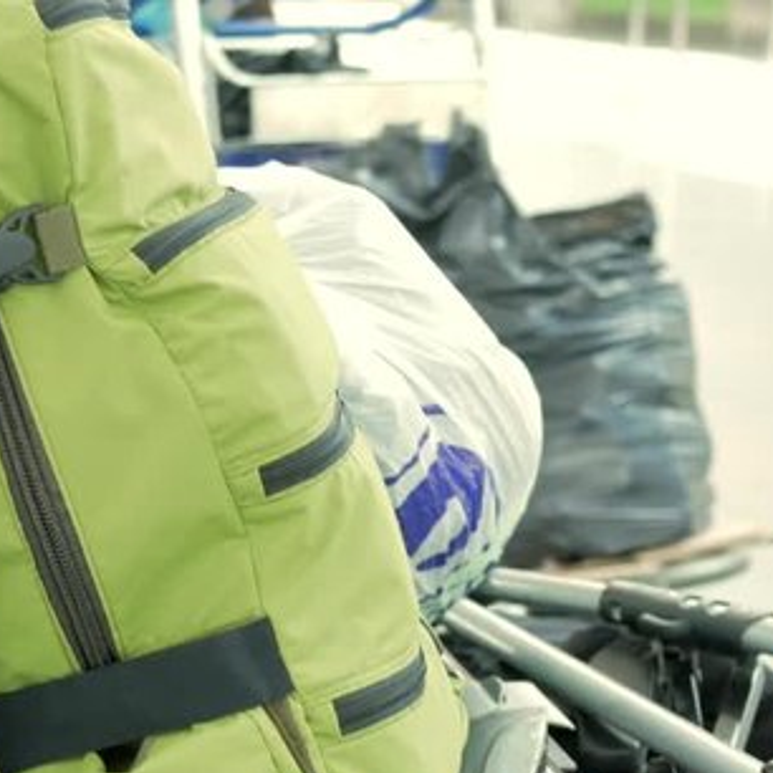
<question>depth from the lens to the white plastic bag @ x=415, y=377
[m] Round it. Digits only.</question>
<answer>2.1</answer>
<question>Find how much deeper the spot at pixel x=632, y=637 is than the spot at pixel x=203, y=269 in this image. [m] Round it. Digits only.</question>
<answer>0.7</answer>
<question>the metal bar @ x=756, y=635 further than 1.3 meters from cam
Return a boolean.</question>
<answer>true</answer>
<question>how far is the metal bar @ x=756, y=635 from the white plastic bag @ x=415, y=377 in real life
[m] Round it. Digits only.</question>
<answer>0.4</answer>
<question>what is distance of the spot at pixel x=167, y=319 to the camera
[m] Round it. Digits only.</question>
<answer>1.6</answer>
